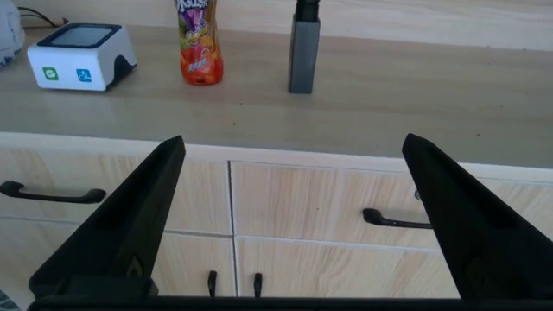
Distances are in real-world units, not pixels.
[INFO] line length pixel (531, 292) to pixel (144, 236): 4 inches
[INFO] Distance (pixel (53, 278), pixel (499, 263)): 4 inches
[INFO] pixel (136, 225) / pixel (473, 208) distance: 4 inches
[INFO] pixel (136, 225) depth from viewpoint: 3 inches
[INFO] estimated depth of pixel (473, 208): 3 inches
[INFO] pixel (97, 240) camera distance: 3 inches
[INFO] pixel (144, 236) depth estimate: 3 inches
